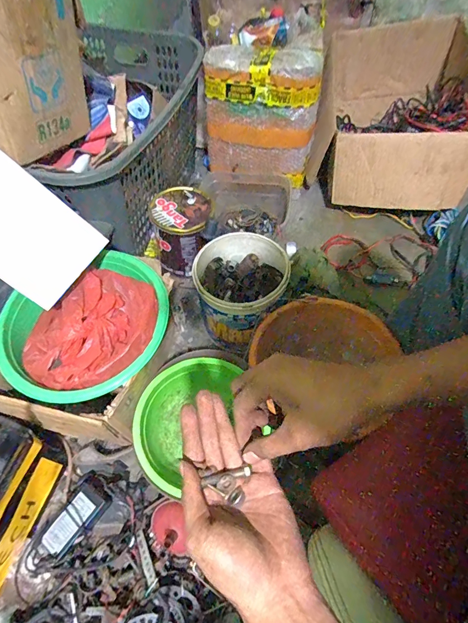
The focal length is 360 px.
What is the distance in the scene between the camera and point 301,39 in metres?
0.83

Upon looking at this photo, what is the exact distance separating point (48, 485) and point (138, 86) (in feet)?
2.71

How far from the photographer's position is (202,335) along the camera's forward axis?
820 millimetres

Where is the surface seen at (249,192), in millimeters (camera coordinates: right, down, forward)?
(41, -321, 978)

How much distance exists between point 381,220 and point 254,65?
49.2cm

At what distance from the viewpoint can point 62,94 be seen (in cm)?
59.3

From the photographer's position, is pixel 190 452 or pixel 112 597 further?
pixel 112 597

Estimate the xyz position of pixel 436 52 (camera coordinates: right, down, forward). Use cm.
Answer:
(55.2, -70.9, 98.9)

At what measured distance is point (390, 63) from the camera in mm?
1089

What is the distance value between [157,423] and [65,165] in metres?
0.51

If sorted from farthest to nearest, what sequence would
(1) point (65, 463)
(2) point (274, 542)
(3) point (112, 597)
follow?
(1) point (65, 463) → (3) point (112, 597) → (2) point (274, 542)

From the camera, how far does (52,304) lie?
1.879 feet

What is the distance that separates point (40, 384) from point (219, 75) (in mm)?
699

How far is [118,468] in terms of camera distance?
0.67m

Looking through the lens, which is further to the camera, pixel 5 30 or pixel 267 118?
pixel 267 118

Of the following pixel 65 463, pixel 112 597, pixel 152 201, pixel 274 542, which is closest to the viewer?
pixel 274 542

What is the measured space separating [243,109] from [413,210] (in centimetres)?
49.2

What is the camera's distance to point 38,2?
0.49 m

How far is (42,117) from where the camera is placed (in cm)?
58.0

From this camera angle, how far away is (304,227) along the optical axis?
99.1cm

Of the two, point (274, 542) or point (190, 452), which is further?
point (190, 452)

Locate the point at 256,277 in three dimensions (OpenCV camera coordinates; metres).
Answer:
(0.045, -0.067, 0.715)

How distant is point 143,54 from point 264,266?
0.63 metres
